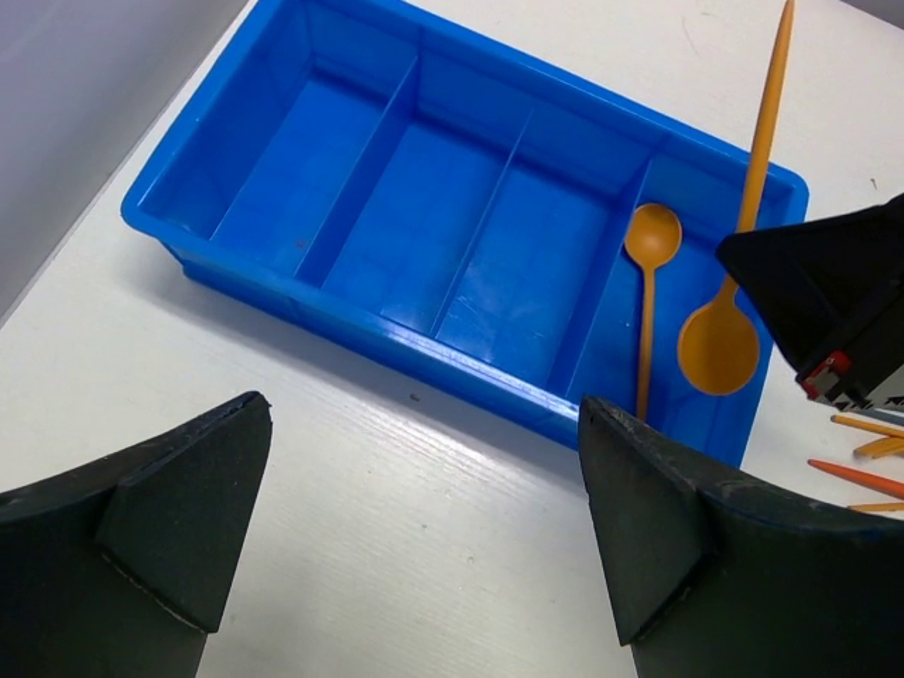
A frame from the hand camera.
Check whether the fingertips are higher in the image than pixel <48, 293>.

Nope.

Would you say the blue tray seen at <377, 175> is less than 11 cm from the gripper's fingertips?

Nope.

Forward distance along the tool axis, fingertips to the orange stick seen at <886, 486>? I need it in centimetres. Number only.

8.0

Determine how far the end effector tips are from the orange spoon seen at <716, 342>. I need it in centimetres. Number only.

17.9

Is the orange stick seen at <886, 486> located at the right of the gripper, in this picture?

Yep.

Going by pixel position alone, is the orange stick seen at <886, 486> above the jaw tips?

Nope.

